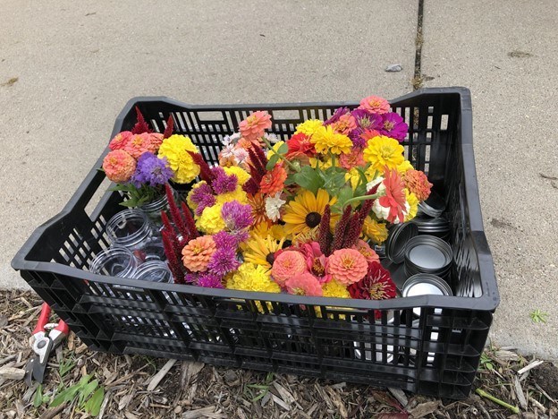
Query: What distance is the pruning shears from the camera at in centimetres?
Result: 99 cm
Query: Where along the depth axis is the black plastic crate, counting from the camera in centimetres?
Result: 79 cm
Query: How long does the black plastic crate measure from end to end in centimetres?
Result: 60 cm
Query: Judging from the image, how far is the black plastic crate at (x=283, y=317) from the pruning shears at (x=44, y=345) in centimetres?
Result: 41 cm
